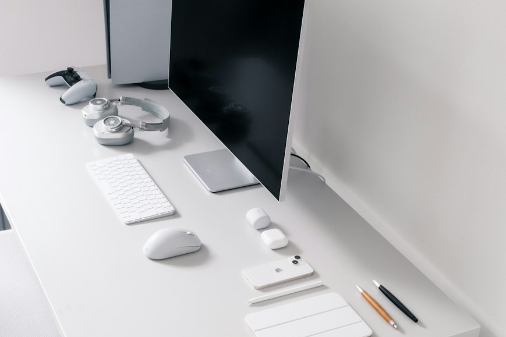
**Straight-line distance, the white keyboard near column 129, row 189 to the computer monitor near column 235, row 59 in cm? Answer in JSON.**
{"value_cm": 36}

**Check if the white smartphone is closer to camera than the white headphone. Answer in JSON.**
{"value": true}

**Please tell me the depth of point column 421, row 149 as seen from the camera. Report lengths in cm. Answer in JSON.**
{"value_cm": 218}

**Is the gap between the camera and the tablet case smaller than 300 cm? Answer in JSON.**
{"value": true}

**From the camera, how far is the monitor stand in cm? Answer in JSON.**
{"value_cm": 243}

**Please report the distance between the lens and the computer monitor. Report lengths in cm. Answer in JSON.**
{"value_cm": 229}

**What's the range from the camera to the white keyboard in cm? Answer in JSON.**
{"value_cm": 233}

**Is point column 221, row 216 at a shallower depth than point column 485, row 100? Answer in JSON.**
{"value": false}

